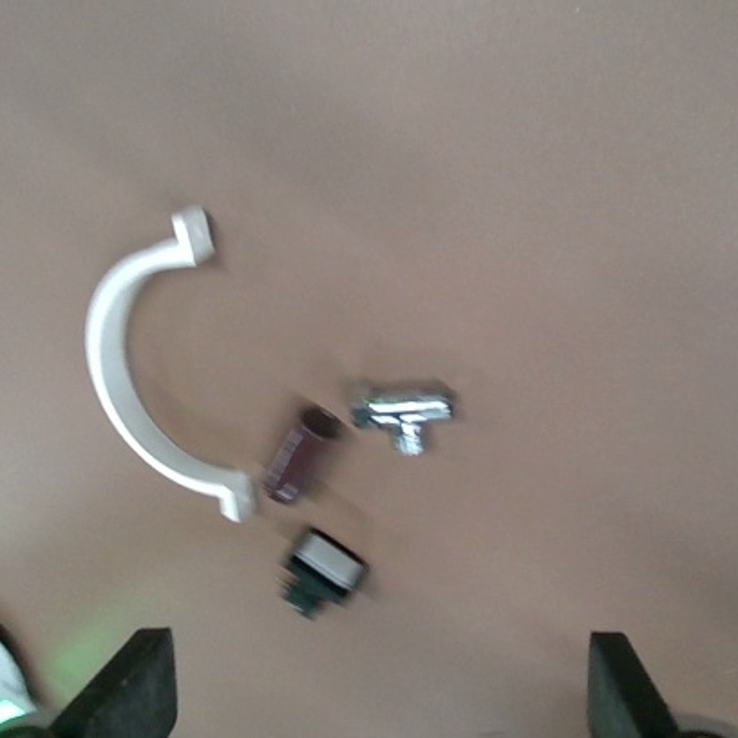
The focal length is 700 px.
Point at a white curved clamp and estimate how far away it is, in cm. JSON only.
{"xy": [111, 366], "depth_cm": 45.9}
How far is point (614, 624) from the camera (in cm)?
44.7
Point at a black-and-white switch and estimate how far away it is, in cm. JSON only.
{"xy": [322, 570], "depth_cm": 45.9}
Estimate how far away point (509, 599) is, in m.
0.461
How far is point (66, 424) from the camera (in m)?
0.501
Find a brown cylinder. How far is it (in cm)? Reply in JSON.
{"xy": [299, 456], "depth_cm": 43.5}
